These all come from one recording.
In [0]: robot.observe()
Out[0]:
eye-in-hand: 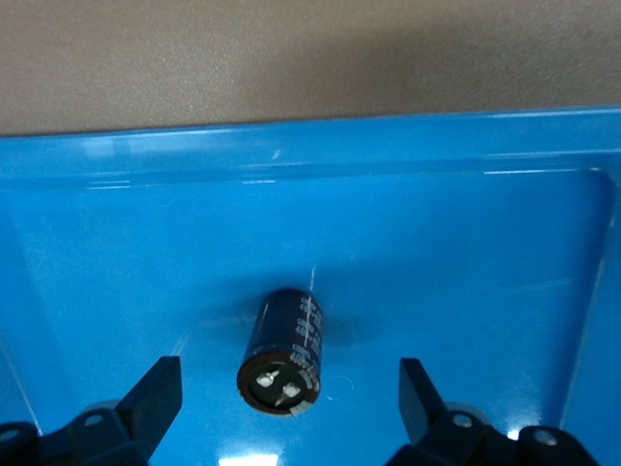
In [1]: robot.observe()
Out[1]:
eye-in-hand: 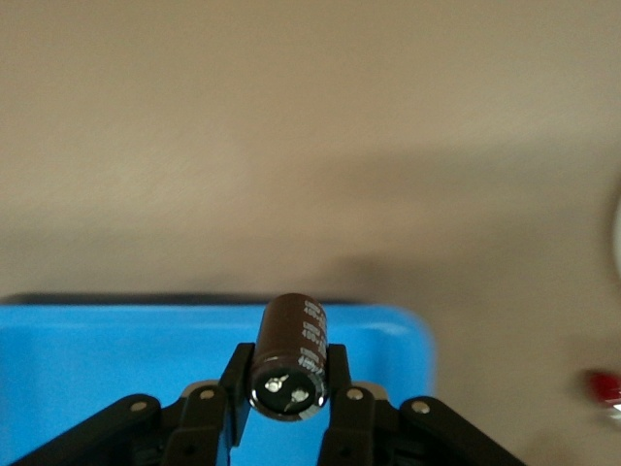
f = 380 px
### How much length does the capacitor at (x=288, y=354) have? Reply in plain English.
2.0in end to end.

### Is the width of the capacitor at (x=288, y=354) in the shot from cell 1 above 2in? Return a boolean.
False

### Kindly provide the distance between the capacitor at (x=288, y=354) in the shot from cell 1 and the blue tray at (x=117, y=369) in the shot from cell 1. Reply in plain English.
Around 8.1in.

